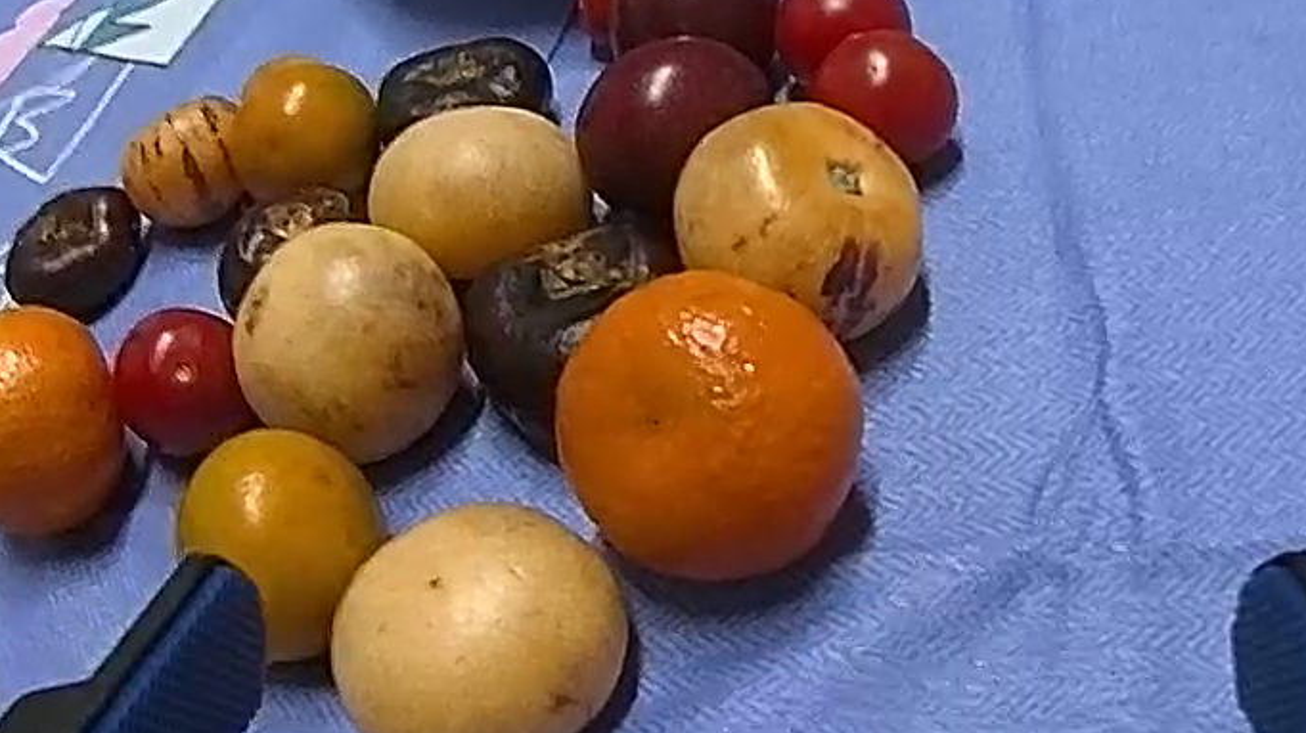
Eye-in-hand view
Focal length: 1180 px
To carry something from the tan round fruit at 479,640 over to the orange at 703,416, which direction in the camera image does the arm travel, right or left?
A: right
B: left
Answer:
A
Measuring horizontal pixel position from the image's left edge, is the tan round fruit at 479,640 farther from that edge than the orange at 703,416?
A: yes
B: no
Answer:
B
